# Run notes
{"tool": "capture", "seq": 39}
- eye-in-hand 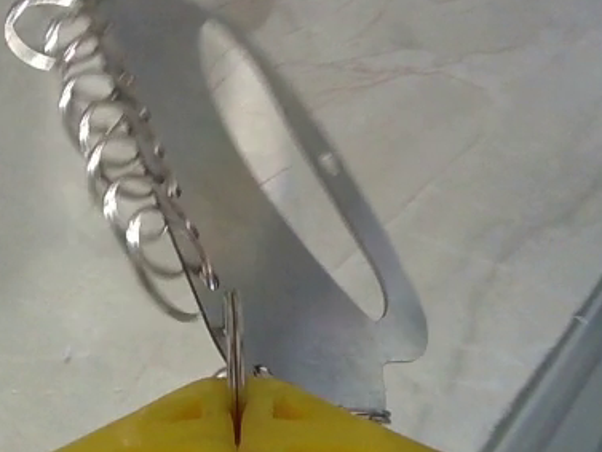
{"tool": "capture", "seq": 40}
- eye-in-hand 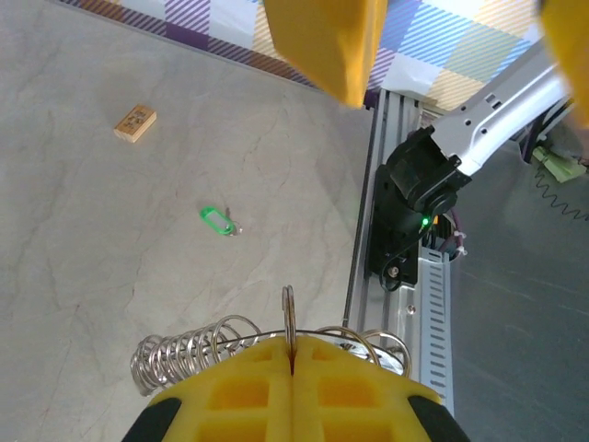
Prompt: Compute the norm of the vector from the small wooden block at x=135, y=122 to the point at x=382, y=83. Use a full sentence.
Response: The straight-line distance between the small wooden block at x=135, y=122 and the point at x=382, y=83 is 18.3in.

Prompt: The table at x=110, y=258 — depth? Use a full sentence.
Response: Relative to the camera, the table at x=110, y=258 sits at a depth of 16.0in.

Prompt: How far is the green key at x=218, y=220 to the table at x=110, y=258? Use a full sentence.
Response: The real-world distance between the green key at x=218, y=220 and the table at x=110, y=258 is approximately 5.2in.

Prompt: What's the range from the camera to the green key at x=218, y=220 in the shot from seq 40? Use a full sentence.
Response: In camera coordinates, the green key at x=218, y=220 in the shot from seq 40 has a depth of 18.2in.

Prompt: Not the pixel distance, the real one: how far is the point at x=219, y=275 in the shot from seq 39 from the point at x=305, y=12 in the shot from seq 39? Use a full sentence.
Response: The actual distance between the point at x=219, y=275 in the shot from seq 39 and the point at x=305, y=12 in the shot from seq 39 is close to 3.9in.

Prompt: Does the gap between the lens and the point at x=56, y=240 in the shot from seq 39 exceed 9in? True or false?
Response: False.

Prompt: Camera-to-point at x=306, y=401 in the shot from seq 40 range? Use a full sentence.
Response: Looking through the camera, the point at x=306, y=401 in the shot from seq 40 is about 2.5in away.

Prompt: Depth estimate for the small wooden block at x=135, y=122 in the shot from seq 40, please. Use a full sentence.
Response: The camera's distance to the small wooden block at x=135, y=122 in the shot from seq 40 comes out to 20.0in.

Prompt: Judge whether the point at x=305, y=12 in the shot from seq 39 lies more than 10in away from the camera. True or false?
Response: False.

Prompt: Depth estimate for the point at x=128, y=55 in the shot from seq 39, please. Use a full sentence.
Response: The point at x=128, y=55 in the shot from seq 39 appears at a camera distance of 7.0in.

